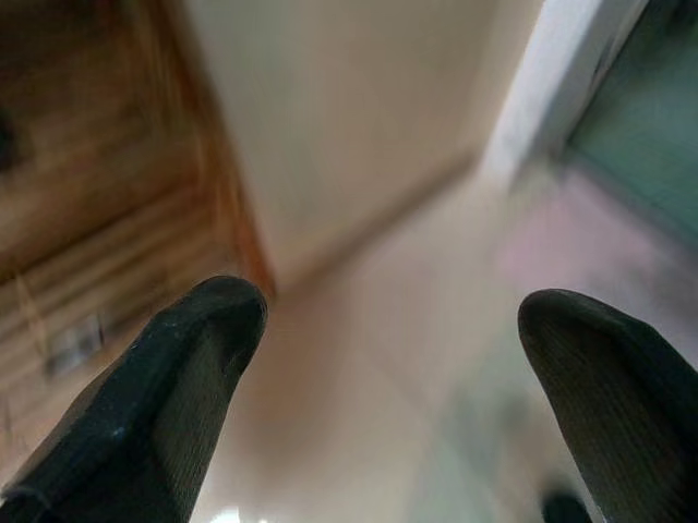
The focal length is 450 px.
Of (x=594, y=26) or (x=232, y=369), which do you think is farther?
(x=594, y=26)

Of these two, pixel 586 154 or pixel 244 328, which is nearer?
pixel 244 328

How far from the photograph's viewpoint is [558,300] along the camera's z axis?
90 mm

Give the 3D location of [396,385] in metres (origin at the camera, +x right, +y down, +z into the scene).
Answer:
(0.079, 0.224, 0.798)

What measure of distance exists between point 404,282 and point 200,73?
0.549m

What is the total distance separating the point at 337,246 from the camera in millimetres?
842

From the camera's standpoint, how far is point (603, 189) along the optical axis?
2.997 feet

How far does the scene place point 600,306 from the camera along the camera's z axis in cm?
8.3

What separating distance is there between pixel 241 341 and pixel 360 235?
783mm

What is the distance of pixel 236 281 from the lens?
0.092m

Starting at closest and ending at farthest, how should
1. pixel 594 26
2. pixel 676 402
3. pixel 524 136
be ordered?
pixel 676 402
pixel 594 26
pixel 524 136

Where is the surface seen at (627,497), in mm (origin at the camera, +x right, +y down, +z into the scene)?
(42, 36, 68)

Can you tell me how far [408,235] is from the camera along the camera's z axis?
2.900 ft

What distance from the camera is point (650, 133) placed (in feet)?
3.222

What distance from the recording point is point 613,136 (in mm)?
980

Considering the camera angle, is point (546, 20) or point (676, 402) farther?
point (546, 20)

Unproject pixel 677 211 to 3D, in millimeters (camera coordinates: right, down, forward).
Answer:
(652, -98, 883)

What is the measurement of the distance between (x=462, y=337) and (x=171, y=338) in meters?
0.791

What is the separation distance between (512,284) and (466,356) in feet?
0.528

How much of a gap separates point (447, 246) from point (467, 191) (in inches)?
5.51

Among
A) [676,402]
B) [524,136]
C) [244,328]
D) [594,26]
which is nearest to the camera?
[676,402]

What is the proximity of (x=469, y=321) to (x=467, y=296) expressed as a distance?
0.154ft

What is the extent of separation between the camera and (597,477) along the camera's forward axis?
0.247 feet
